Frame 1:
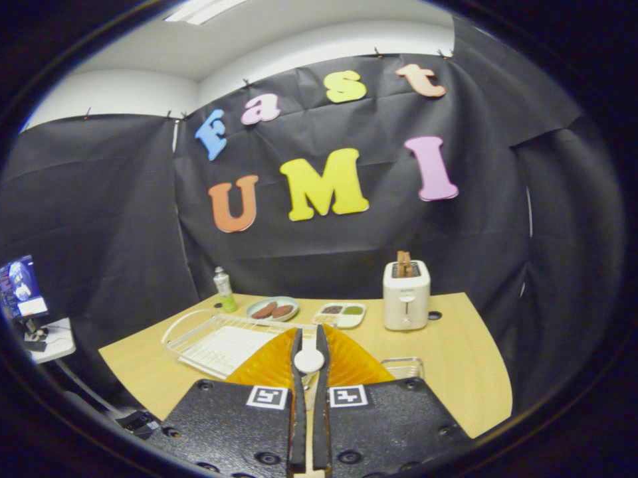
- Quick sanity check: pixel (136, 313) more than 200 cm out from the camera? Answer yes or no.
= No.
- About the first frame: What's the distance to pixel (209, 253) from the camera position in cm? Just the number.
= 104.9
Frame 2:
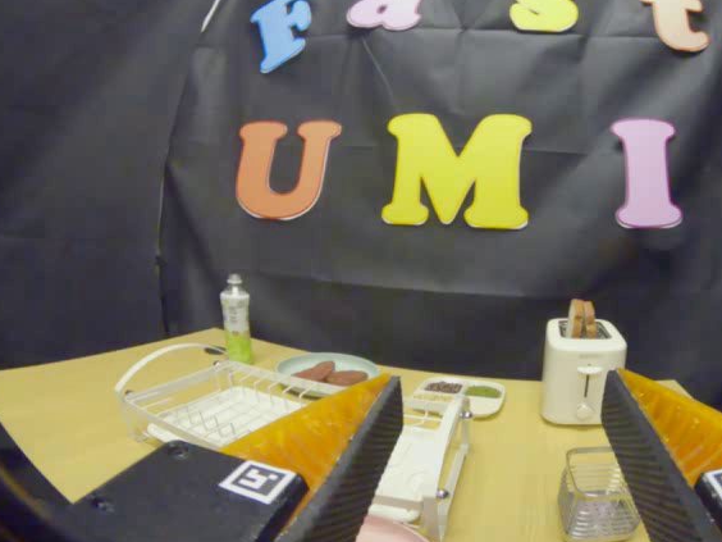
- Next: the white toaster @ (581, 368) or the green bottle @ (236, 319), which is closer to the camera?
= white toaster
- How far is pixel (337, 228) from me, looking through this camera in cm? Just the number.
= 98.0
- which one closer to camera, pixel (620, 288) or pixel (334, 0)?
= pixel (620, 288)
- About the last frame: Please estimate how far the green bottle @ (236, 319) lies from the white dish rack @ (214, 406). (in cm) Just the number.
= 25.9
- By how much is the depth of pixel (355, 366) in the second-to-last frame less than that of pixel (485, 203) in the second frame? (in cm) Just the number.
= 76.3
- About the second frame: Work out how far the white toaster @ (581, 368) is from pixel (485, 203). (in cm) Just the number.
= 47.6
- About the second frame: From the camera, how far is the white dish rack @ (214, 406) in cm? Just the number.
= 60.0
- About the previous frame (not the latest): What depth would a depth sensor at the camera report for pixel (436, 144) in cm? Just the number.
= 65.1
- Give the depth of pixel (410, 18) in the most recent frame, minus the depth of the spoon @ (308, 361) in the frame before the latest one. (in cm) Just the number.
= 77.1
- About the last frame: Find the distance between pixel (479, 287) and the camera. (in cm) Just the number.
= 86.9
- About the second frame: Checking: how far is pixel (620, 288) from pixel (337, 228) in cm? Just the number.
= 66.5
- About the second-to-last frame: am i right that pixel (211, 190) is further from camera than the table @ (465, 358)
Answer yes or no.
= Yes.
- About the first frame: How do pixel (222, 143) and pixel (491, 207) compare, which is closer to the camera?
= pixel (491, 207)
